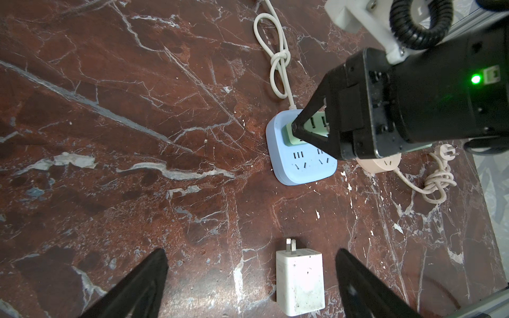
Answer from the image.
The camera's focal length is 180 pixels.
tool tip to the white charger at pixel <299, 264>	5.6 inches
